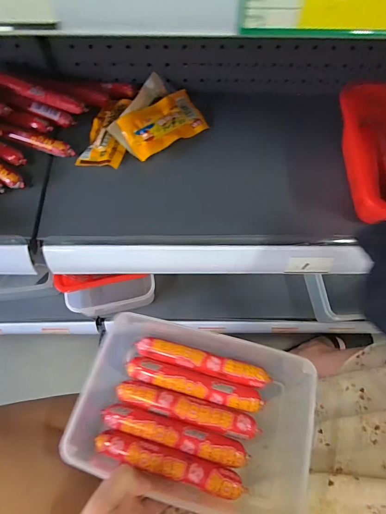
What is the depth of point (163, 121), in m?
0.43
